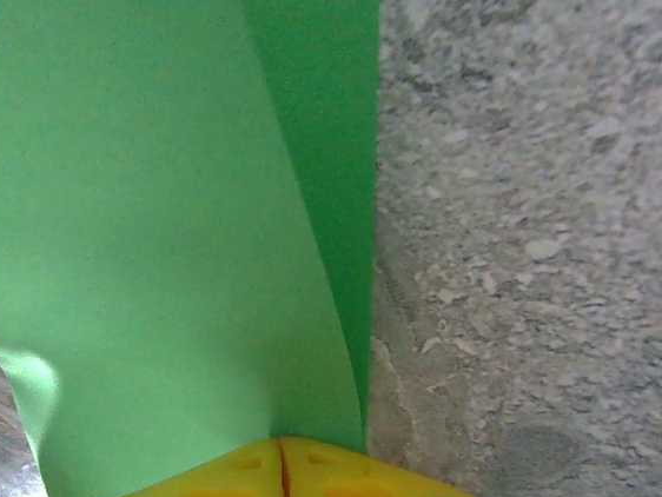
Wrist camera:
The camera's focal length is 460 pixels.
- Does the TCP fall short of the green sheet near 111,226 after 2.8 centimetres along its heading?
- No.
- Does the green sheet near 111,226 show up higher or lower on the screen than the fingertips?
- Higher.
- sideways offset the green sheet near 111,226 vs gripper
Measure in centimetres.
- Left by 3.4 centimetres.
